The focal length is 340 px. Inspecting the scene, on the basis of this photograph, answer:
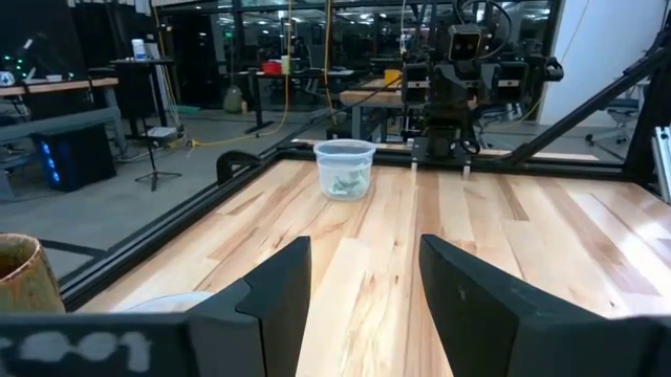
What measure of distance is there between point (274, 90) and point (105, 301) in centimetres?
440.6

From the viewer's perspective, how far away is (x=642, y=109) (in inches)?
24.04

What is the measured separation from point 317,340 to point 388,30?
4182 millimetres

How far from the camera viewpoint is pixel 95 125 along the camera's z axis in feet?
9.531

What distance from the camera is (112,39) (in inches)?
133.24

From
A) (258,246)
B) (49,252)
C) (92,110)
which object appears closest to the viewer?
(258,246)

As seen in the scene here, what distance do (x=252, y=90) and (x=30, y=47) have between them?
2115 millimetres

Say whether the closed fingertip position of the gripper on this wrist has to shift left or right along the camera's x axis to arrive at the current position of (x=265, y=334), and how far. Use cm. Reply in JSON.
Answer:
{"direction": "left", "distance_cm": 2.3}

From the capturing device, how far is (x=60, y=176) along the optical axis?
106.80 inches

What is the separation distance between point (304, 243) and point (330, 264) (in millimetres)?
321

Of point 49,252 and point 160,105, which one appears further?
point 160,105

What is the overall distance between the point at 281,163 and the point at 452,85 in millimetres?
412

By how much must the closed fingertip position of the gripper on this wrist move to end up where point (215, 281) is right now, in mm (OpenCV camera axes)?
(-150, 82, 275)

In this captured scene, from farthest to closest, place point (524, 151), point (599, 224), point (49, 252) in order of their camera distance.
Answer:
point (49, 252) > point (524, 151) > point (599, 224)

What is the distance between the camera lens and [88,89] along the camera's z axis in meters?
3.034

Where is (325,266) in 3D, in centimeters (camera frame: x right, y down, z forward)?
(-1.5, 8.9, 40.7)

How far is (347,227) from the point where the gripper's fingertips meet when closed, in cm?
38.8

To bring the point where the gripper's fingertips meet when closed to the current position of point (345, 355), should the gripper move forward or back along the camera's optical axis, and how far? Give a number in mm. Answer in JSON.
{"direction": "forward", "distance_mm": 180}

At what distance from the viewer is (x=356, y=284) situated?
1.236 feet

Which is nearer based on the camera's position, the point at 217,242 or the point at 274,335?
the point at 274,335

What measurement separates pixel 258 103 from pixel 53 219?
2593mm

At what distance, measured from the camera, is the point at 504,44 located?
526 millimetres

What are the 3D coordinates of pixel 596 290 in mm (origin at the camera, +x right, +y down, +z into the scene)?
(276, 106, 360)

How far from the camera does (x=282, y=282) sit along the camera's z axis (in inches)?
2.85

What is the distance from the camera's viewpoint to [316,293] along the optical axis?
0.363 m

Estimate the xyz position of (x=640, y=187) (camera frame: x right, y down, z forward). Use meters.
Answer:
(0.560, -0.008, 0.622)

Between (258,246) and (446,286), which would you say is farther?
(258,246)
